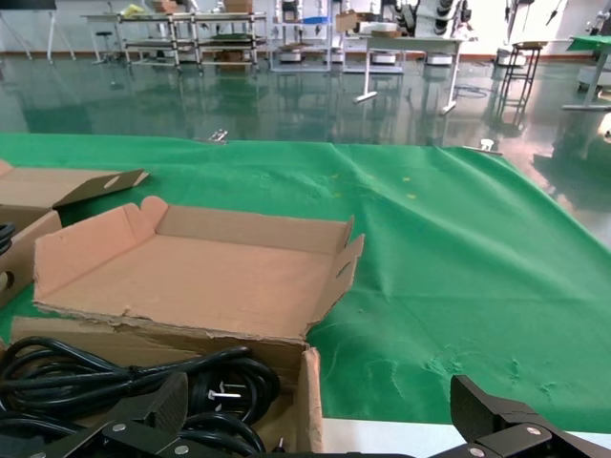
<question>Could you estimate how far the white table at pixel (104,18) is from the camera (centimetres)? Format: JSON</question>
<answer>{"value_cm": 485.4}</answer>
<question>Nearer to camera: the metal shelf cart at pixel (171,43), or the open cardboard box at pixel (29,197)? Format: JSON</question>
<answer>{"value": "open cardboard box"}</answer>
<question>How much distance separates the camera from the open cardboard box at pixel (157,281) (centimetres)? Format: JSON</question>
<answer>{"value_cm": 34.6}</answer>
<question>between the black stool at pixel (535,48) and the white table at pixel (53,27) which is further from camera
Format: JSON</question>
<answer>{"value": "white table"}</answer>
